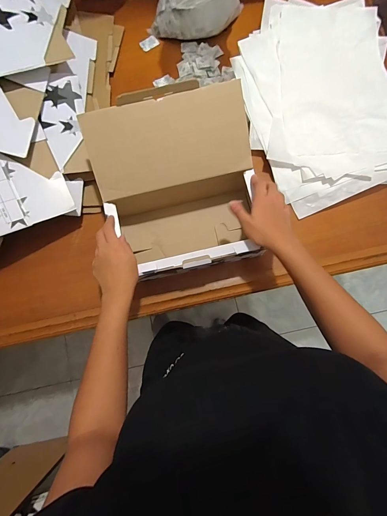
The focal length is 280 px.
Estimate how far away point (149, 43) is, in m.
0.671
